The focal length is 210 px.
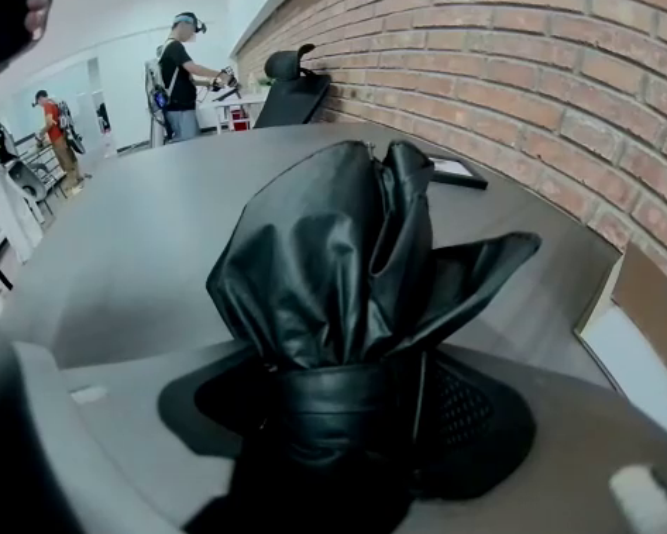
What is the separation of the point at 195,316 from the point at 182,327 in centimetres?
1.1

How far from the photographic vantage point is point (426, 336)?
7.8 cm

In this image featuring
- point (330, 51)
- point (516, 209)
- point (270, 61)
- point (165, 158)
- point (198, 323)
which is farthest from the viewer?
point (270, 61)

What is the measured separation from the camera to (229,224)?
19.7 centimetres

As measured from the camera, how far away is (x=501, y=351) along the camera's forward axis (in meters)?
0.12

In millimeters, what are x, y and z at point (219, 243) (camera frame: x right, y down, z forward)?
(-103, -19, 177)

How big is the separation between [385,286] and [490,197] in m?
0.31

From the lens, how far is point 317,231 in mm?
82

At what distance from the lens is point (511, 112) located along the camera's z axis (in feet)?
0.89

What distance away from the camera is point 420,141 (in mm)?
479

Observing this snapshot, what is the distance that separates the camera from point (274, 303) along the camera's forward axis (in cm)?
8.6

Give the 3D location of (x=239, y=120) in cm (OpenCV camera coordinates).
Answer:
(-84.2, -124.9, 149.5)

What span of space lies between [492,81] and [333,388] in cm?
56.0

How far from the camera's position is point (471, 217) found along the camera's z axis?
229 millimetres

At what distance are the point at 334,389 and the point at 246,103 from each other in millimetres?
1791

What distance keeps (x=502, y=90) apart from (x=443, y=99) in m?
0.15

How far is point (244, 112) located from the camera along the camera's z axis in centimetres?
145.2

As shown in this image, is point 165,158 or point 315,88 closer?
point 165,158

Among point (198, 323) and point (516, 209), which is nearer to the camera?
point (198, 323)

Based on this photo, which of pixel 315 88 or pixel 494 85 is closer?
pixel 494 85

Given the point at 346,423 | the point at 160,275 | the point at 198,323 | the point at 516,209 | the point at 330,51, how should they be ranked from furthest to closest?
the point at 330,51
the point at 516,209
the point at 160,275
the point at 198,323
the point at 346,423

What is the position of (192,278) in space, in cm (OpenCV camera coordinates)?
(-10.9, 1.1, 14.9)

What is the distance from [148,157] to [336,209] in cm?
56.5
